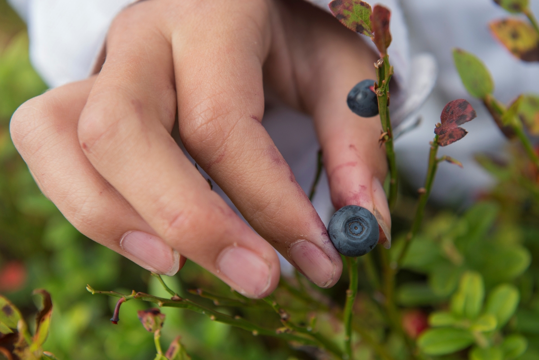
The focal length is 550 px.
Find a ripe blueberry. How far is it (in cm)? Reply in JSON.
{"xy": [353, 230], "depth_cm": 12.6}
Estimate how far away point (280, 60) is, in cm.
17.7
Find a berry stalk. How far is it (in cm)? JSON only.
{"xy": [386, 122], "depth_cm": 12.4}
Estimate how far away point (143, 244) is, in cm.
12.6
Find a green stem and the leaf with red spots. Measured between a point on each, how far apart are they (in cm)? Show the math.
Green stem: pixel (209, 314), depth: about 12.5 cm
Leaf with red spots: pixel (42, 320), depth: about 11.3 cm
Gap across the image: about 3.3 cm
Depth gap = 12.5 - 11.3 = 1.2 cm
Total distance = sqrt(gap across the image^2 + depth gap^2) = sqrt(3.3^2 + 1.2^2) = 3.5 cm
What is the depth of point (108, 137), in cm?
11.8
